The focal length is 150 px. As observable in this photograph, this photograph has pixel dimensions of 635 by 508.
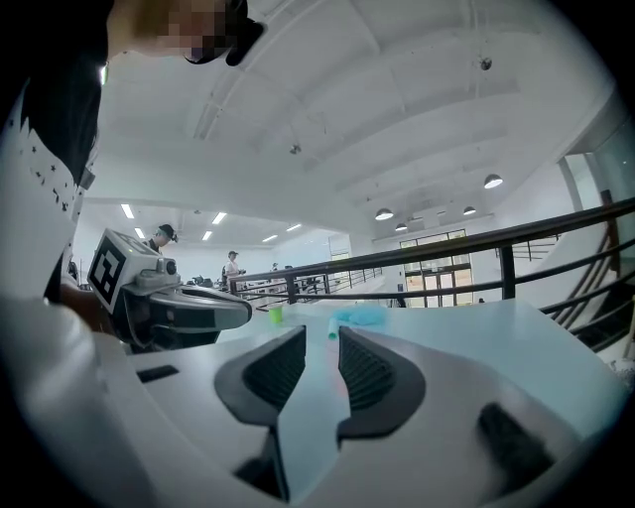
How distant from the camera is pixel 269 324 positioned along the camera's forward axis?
26.91 inches

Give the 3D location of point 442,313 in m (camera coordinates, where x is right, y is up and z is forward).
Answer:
(0.478, -0.239, 0.457)

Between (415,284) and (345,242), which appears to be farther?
(415,284)

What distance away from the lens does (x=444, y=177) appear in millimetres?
4081

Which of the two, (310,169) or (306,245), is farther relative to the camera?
(306,245)

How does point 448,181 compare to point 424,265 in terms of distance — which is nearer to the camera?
point 448,181

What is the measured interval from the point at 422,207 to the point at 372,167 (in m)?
3.48

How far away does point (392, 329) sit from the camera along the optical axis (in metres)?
0.44

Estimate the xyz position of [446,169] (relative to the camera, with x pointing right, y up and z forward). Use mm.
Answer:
(4477, 2872, 3852)

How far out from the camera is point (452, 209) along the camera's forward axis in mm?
5256

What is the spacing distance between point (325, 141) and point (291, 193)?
5.210 feet

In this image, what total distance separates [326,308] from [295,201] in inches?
138.55

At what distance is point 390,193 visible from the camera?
17.331 ft

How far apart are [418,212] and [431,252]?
680.5 centimetres

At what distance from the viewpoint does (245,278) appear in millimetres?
1904

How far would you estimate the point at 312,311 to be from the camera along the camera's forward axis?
82.2 centimetres

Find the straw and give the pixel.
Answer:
[330,330]

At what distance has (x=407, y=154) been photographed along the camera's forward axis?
3599mm
